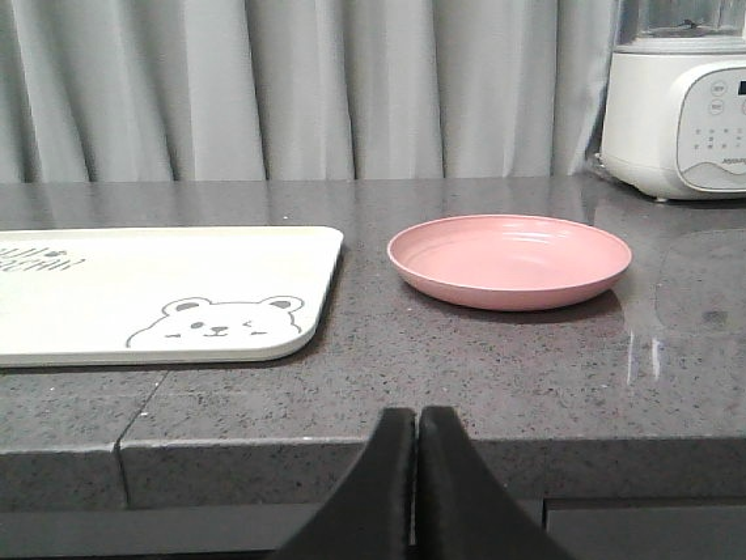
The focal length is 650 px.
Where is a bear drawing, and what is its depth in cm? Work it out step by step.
Pixel: (193, 323)
Edges: (150, 324), (294, 320)
Size in the image = sqrt((294 - 150)^2 + (324 - 320)^2) = 144 px
True size ≈ 10.0 cm
Depth = focal length * true size / size in the image = 650 * 10.0 / 144 = 45.1 cm
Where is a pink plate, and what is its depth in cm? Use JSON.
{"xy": [487, 262], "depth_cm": 55.8}
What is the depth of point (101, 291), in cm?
51.8
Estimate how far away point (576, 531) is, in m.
0.361
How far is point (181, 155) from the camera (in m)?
0.928
